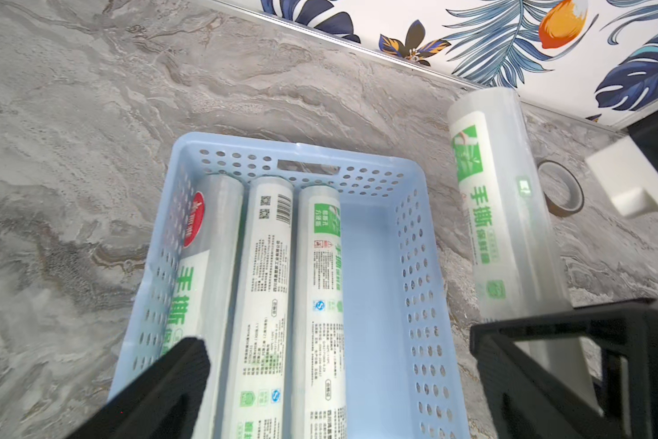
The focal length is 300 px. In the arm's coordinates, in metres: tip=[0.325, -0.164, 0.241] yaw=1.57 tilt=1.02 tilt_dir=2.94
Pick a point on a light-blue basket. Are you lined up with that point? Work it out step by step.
Light-blue basket: at (408, 429)
Spot straight below the gripper: (279, 363)
Gap right in the image ≈ 0.134 m
Gap up in the image ≈ -0.052 m
Image right, in the arm's axes = (cos(yaw), sin(yaw)) = (cos(1.57), sin(1.57)) = (0.001, 1.000)
Image up, in the arm's axes = (-sin(yaw), cos(yaw)) = (-1.000, 0.001)
Move = gap right × image right + gap up × image up = 0.134 × (0.001, 1.000) + (-0.052) × (-1.000, 0.001) = (0.052, 0.134) m
New position = tip + move = (0.325, -0.164) + (0.052, 0.134) = (0.377, -0.030) m
Distance to move = √(0.052² + 0.134²) = 0.144 m
Lined up (within 0.02 m)? 0.144 ≥ 0.02, so no
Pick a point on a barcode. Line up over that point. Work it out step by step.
Barcode: at (284, 203)
Spot straight below the gripper: (279, 363)
Gap right in the image ≈ -0.009 m
Gap up in the image ≈ 0.136 m
Image right, in the arm's axes = (cos(yaw), sin(yaw)) = (cos(1.57), sin(1.57)) = (0.001, 1.000)
Image up, in the arm's axes = (-sin(yaw), cos(yaw)) = (-1.000, 0.001)
Move = gap right × image right + gap up × image up = -0.009 × (0.001, 1.000) + 0.136 × (-1.000, 0.001) = (-0.136, -0.009) m
New position = tip + move = (0.325, -0.164) + (-0.136, -0.009) = (0.189, -0.173) m
Distance to move = √((-0.136)² + (-0.009)²) = 0.136 m
Lined up before moving (within 0.02 m)? 0.136 ≥ 0.02, so no
